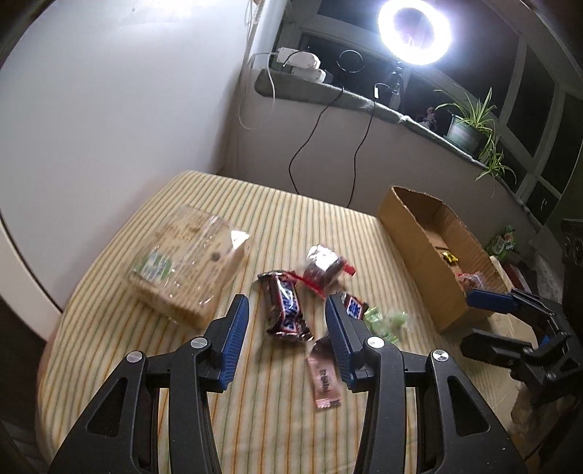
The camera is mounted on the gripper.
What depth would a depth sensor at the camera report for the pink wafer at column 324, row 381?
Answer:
15.4 centimetres
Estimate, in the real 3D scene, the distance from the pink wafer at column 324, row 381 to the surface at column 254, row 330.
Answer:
7.3 centimetres
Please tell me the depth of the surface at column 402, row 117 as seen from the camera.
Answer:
50.3 centimetres
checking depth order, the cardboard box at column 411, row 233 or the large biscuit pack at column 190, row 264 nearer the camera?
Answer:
The large biscuit pack
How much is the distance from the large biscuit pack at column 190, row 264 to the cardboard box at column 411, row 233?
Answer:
28.8 centimetres
